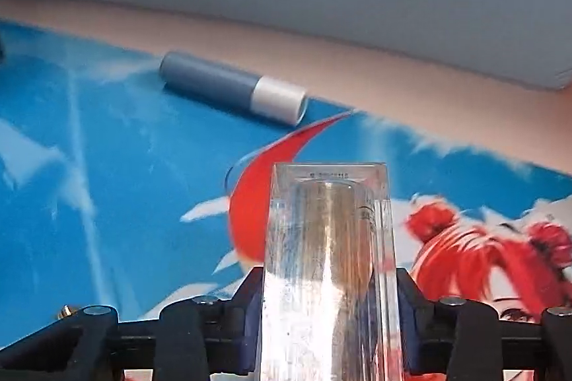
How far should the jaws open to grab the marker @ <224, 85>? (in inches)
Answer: 0.8 in
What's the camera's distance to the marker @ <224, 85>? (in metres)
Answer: 0.232 m
